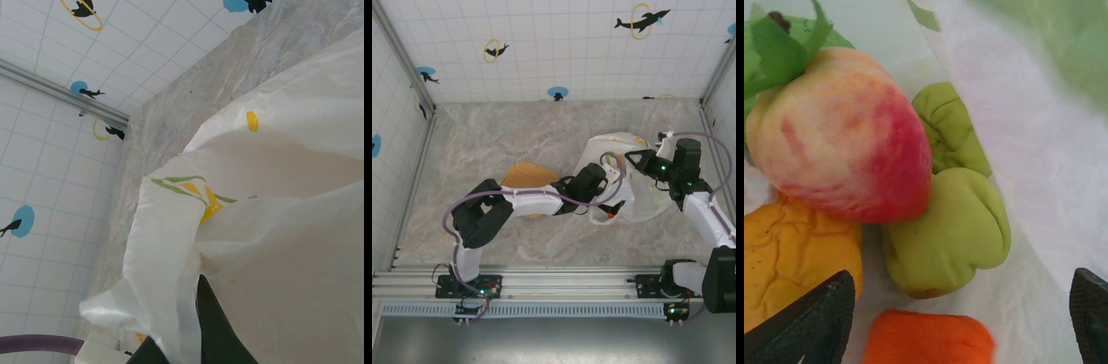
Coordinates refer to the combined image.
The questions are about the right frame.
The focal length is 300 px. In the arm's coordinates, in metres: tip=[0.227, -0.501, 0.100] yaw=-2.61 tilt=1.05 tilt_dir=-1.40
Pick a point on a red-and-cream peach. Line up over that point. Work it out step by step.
Red-and-cream peach: at (839, 136)
Where the gripper would land: (878, 304)
Error right in the image ≈ -0.046 m
Error up in the image ≈ 0.034 m
Image right, in the arm's axes = (cos(yaw), sin(yaw)) = (cos(-2.61), sin(-2.61)) = (-0.862, -0.507)
Image up, in the arm's axes = (-sin(yaw), cos(yaw)) = (0.507, -0.862)
Move = error right × image right + error up × image up = -0.046 × (-0.862, -0.507) + 0.034 × (0.507, -0.862) = (0.057, -0.006) m
New position = tip + move = (0.227, -0.501) + (0.057, -0.006) = (0.284, -0.507) m
Length of the move = √(0.057² + (-0.006)²) = 0.057 m
Lined up to begin with (within 0.02 m)? 0.057 ≥ 0.02, so no
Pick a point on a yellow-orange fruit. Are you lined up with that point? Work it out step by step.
Yellow-orange fruit: at (786, 265)
Where the gripper would land: (878, 304)
Error right in the image ≈ -0.050 m
Error up in the image ≈ 0.006 m
Image right, in the arm's axes = (cos(yaw), sin(yaw)) = (cos(-2.61), sin(-2.61)) = (-0.862, -0.507)
Image up, in the arm's axes = (-sin(yaw), cos(yaw)) = (0.507, -0.862)
Move = error right × image right + error up × image up = -0.050 × (-0.862, -0.507) + 0.006 × (0.507, -0.862) = (0.046, 0.020) m
New position = tip + move = (0.227, -0.501) + (0.046, 0.020) = (0.273, -0.481) m
Length of the move = √(0.046² + 0.020²) = 0.050 m
Lined up (within 0.02 m)? 0.050 ≥ 0.02, so no
